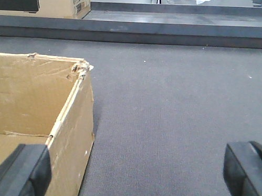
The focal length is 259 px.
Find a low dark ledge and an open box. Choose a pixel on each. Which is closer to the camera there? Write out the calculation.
Low dark ledge: pixel (177, 27), depth ≈ 87.3 cm
Open box: pixel (19, 98), depth ≈ 43.8 cm
Comparison: 43.8 < 87.3
Closer: open box
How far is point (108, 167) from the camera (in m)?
0.480
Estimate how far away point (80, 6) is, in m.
0.938
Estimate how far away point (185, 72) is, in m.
0.763
